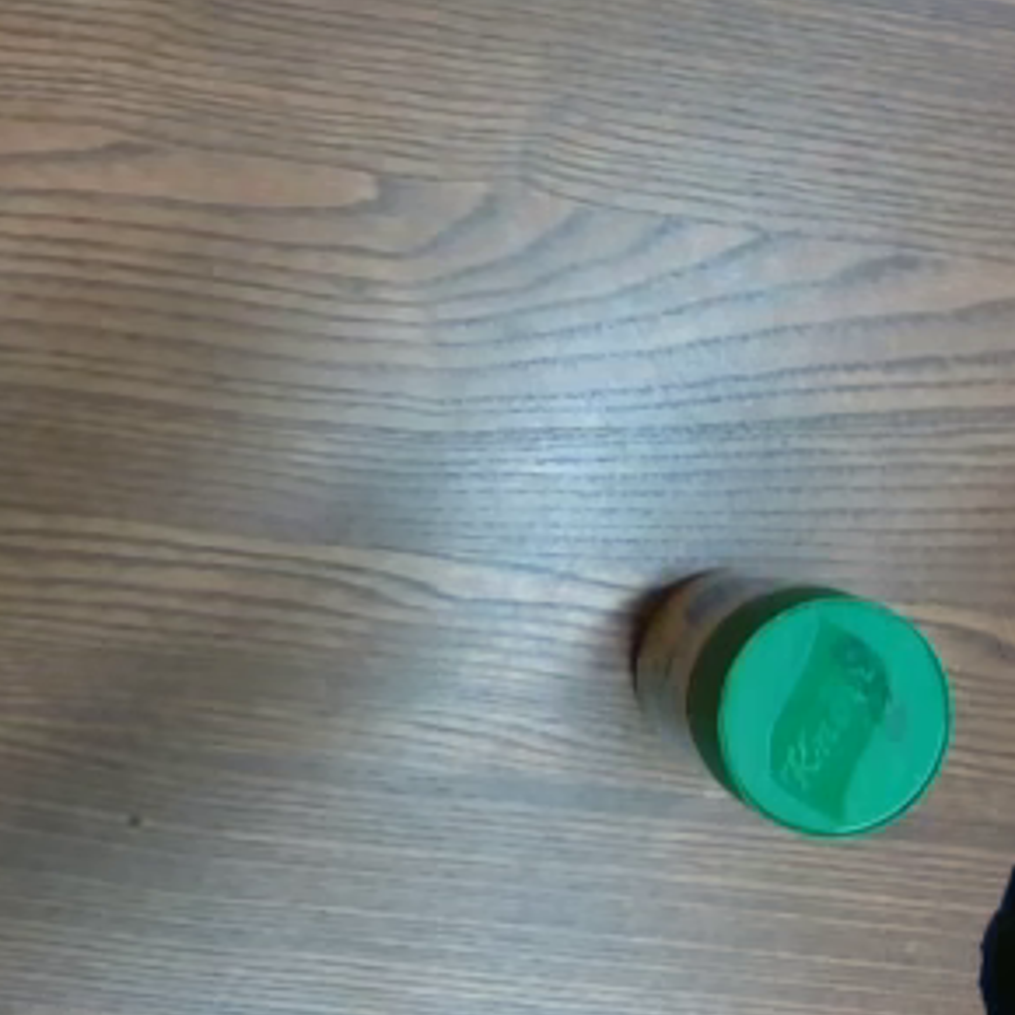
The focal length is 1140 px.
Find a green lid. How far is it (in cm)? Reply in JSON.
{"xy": [838, 694], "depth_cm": 30.3}
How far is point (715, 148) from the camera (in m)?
0.38
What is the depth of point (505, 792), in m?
0.38
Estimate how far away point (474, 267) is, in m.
0.37
